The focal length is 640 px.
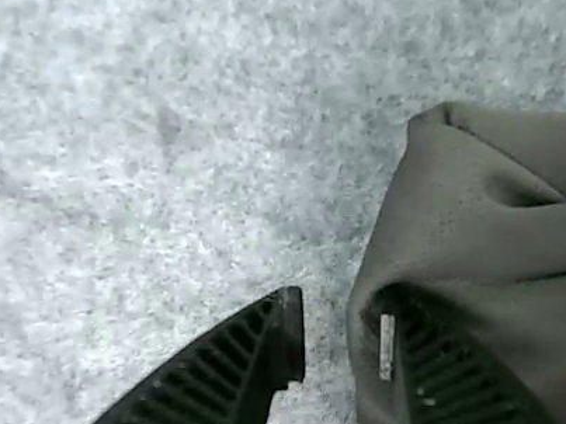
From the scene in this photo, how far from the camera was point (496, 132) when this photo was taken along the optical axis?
0.13 m

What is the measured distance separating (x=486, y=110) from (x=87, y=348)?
105mm

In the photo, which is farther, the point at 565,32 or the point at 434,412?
the point at 565,32

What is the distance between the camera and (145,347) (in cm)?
15.3

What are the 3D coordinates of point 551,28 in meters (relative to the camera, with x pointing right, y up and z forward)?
(0.054, 0.037, 0.125)

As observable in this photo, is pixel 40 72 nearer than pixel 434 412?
No

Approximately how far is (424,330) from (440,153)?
36 millimetres

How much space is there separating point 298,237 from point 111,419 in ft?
0.20

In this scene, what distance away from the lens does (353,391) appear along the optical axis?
0.15 metres

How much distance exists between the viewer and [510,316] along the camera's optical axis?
13.5cm

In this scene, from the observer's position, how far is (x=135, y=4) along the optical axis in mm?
128

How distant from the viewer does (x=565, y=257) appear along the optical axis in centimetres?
13.0

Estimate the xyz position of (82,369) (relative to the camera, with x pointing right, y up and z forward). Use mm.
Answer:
(-47, -37, 155)

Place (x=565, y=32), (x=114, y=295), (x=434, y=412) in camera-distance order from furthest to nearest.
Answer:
(x=114, y=295)
(x=565, y=32)
(x=434, y=412)

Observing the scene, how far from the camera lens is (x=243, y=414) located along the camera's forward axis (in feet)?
0.34

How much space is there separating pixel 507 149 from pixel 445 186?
0.048ft

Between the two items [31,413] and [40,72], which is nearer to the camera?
[40,72]

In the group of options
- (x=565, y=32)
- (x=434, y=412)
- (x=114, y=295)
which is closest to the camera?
(x=434, y=412)

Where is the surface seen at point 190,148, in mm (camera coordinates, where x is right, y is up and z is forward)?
(-20, 14, 137)

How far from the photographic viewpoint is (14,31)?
13.0 centimetres

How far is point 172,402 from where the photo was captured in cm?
9.9

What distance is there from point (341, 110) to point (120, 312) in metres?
0.07

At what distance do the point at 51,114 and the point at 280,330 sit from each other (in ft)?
0.21
